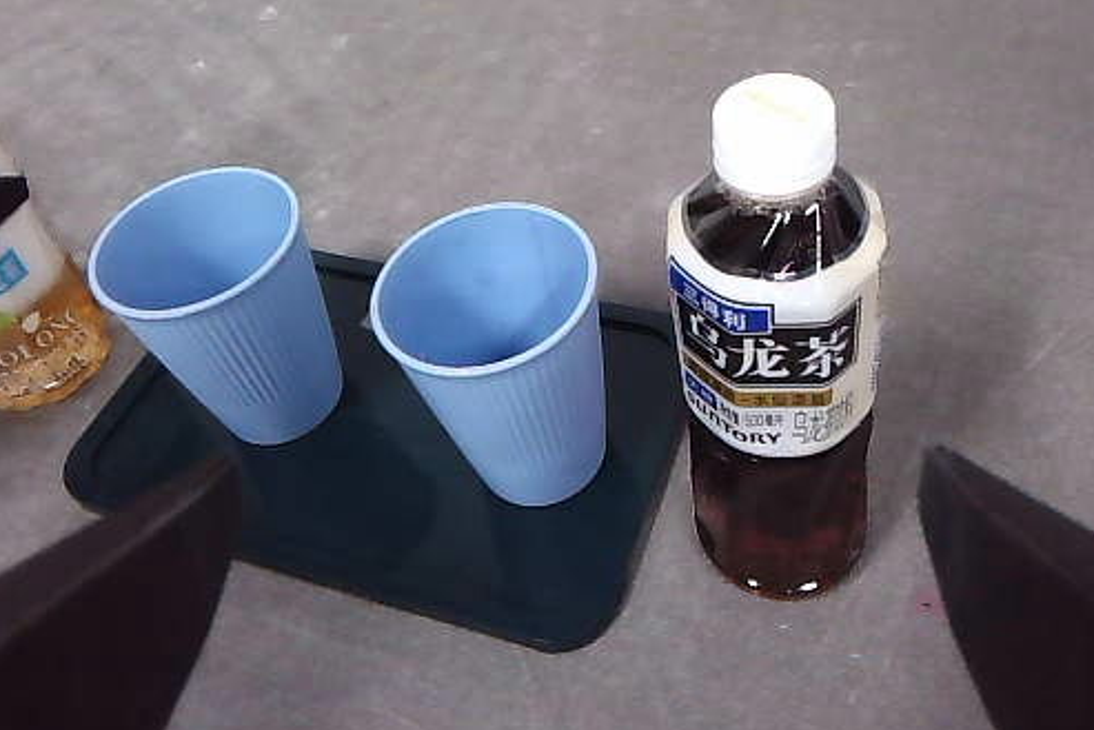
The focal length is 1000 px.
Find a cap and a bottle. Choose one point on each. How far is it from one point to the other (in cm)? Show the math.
Cap: at (775, 123), depth ~ 25.0 cm
Bottle: at (775, 240), depth ~ 25.9 cm
Gap across the image ~ 2.9 cm
Depth gap = 25.9 - 25.0 = 0.9 cm
Straight-line distance = sqrt(gap across the image**2 + depth gap**2) = sqrt(2.9**2 + 0.9**2) = 3.0 cm
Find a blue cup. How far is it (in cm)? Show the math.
Location: (203, 269)
Edges: (145, 196), (341, 389)
Size in pixels = sqrt((341 - 145)**2 + (389 - 196)**2) = 275 px
Actual size ~ 12.0 cm
Depth = focal length * actual size / size in pixels = 1000 * 12.0 / 275 = 43.6 cm
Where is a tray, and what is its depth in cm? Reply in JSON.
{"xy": [367, 507], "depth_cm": 42.3}
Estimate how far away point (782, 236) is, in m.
0.259
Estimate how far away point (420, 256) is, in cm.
38.3
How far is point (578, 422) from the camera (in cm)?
37.7
